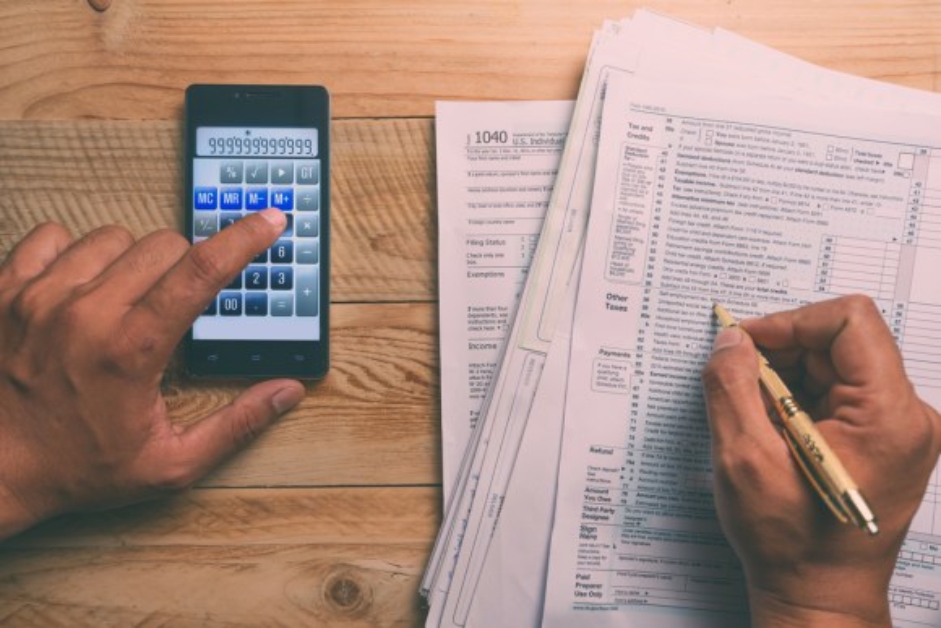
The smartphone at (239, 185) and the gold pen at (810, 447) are 31.9 cm apart.
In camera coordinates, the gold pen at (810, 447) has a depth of 57.7 cm.
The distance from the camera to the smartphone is 66.9 cm.
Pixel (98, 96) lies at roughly 67.7 cm from the camera.
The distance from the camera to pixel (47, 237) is 65.7 cm.
